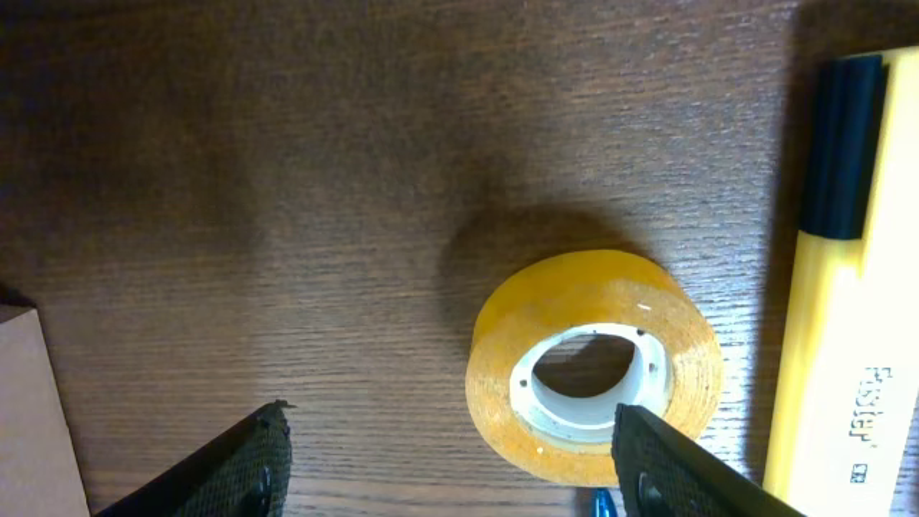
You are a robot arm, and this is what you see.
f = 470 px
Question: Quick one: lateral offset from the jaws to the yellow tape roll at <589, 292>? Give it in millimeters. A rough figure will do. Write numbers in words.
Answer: twenty-eight millimetres right

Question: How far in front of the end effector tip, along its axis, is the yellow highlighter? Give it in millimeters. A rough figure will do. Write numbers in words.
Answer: nine millimetres

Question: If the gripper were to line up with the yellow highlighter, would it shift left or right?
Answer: right

